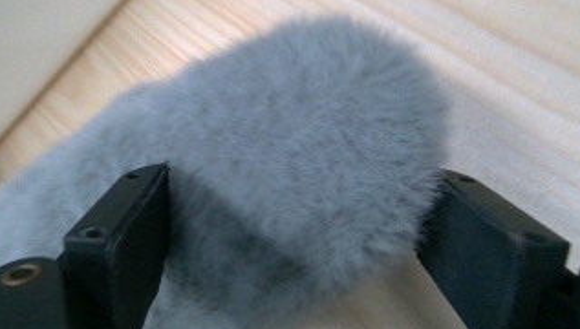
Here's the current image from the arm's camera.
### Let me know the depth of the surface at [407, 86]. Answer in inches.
Roughly 3.9 in.

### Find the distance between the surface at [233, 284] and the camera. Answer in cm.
It's 9.0 cm away.

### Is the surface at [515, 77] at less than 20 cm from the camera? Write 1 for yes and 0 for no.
1

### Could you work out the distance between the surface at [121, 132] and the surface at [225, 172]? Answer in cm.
Estimated: 4.0 cm.

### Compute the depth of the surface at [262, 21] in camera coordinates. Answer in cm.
Close to 18.2 cm.

